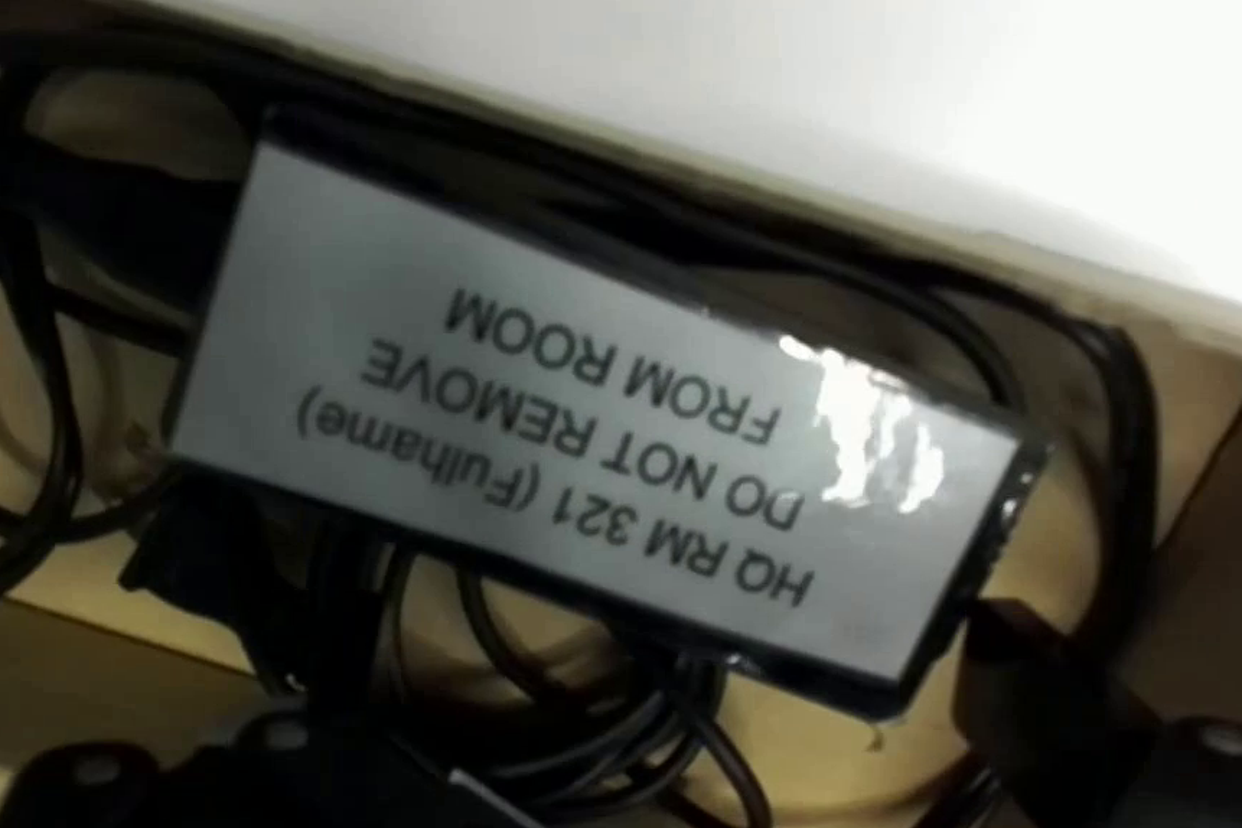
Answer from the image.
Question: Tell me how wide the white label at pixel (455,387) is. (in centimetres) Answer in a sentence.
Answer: That'd be about 3.8 centimeters.

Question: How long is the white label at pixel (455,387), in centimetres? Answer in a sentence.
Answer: It's 10.1 centimeters long.

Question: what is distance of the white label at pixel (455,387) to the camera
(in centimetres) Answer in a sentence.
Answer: It's roughly 13.1 centimeters from the lens.

